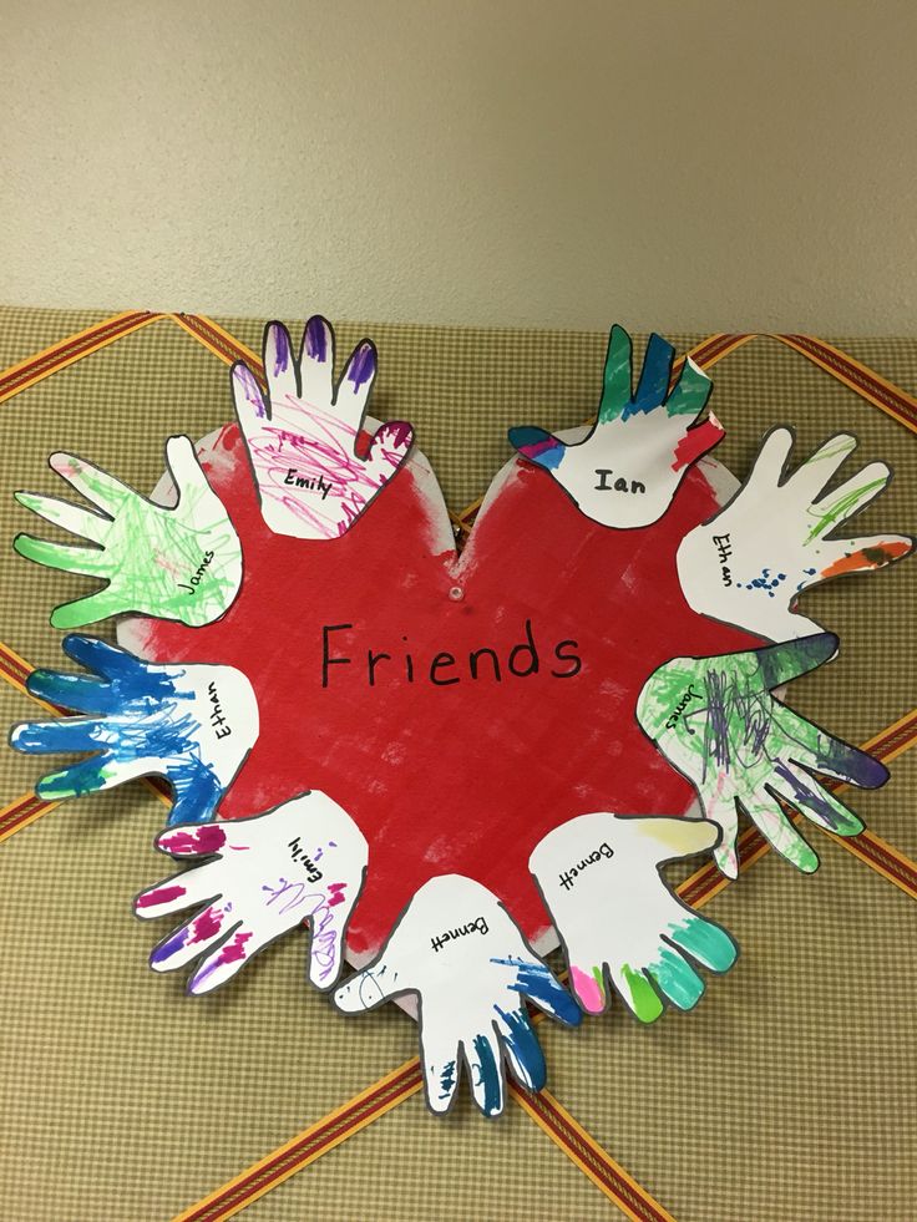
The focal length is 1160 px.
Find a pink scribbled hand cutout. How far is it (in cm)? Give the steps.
Position in the image: (261, 890)
Endpoints: (151, 957), (365, 840)
Apparent span = √((365 - 151)² + (957 - 840)²) = 244 px
Physical span ≈ 13.9 cm
Depth = focal length · physical span / apparent span = 1160 · 13.9 / 244 = 66.1 cm
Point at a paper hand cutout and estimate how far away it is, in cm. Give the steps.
Position in the image: (754, 745)
Endpoints: (672, 660), (841, 835)
Apparent span = √((841 - 672)² + (835 - 660)²) = 243 px
Physical span ≈ 14.1 cm
Depth = focal length · physical span / apparent span = 1160 · 14.1 / 243 = 67.3 cm
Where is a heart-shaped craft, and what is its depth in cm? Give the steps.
Position in the image: (452, 674)
Endpoints: (123, 644), (756, 644)
Apparent span = 756 - 123 = 633 px
Physical span ≈ 37.0 cm
Depth = focal length · physical span / apparent span = 1160 · 37.0 / 633 = 67.8 cm
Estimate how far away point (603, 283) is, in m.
0.724
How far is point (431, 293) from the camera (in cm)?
72.3
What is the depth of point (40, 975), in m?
0.675
